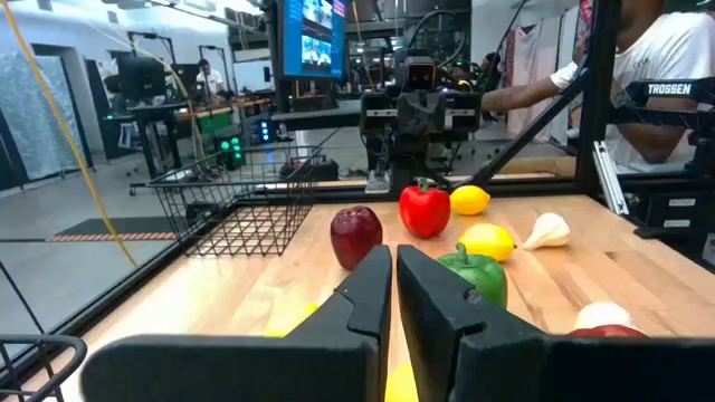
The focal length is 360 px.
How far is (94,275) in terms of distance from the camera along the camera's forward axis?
245.3 centimetres

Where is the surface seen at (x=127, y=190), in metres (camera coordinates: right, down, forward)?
(-2.896, -0.184, 4.479)

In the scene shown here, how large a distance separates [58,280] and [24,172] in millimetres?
3757

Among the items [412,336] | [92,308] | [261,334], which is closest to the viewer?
[412,336]

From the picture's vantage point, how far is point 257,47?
5.16 meters

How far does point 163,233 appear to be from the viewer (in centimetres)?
305.9

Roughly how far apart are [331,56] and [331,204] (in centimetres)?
89.9

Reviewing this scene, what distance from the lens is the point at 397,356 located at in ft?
1.10

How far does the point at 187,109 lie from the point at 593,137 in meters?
4.96

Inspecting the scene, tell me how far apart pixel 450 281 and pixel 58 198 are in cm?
569.6

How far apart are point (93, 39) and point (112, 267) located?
4.16 metres

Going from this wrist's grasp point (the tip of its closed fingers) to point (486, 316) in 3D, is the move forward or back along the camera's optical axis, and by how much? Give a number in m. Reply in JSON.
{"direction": "back", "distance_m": 0.045}

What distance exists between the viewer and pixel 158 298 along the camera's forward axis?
46.1 cm

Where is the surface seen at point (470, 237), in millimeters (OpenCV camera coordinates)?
(149, 43, 487)

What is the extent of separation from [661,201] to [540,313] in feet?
1.73

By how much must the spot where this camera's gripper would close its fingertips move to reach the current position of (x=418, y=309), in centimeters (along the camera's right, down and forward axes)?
(0.3, 0.5, -2.5)

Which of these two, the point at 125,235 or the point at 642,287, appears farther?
the point at 125,235

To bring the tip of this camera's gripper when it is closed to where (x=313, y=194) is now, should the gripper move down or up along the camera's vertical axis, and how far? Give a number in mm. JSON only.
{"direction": "up", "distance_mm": 41}

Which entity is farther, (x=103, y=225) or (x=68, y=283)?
(x=103, y=225)

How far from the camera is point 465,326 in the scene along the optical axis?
2.42 inches

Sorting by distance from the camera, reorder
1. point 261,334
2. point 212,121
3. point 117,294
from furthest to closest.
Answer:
point 212,121
point 117,294
point 261,334

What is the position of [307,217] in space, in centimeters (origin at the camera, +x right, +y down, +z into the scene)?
(-10.1, 2.3, 70.3)

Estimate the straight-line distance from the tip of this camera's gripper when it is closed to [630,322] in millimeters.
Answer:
303

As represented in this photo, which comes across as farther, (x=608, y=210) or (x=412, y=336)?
(x=608, y=210)

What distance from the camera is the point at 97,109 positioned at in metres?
5.21

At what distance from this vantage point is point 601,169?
67.1cm

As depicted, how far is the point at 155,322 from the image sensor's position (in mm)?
414
